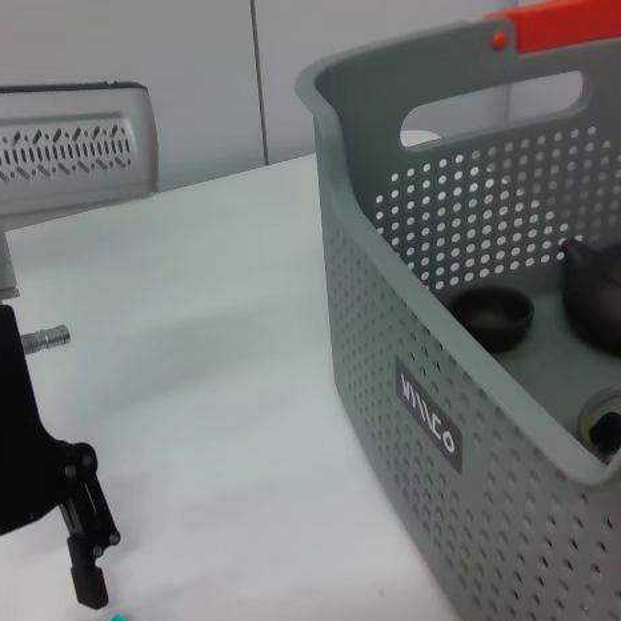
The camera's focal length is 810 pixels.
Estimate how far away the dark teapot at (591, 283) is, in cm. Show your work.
Real span: about 5.7 cm
Endpoints: (591, 248), (591, 344)
Span in pixels = 344 - 248 = 96 px
Depth = focal length * real span / span in pixels = 810 * 5.7 / 96 = 48.1 cm
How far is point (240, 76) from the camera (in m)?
0.71
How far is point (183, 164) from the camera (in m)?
0.75
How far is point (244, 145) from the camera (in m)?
0.75
